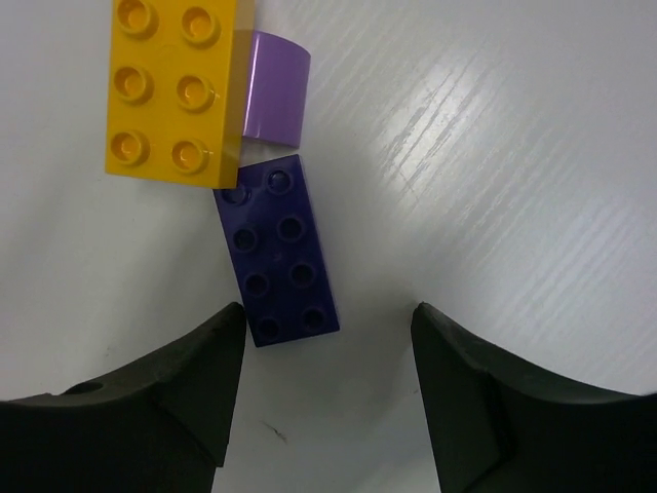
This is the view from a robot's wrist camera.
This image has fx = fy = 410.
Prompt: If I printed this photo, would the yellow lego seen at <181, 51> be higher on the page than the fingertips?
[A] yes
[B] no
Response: A

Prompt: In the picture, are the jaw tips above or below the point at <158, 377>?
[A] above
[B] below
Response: A

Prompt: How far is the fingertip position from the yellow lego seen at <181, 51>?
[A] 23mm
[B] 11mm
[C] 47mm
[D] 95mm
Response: D

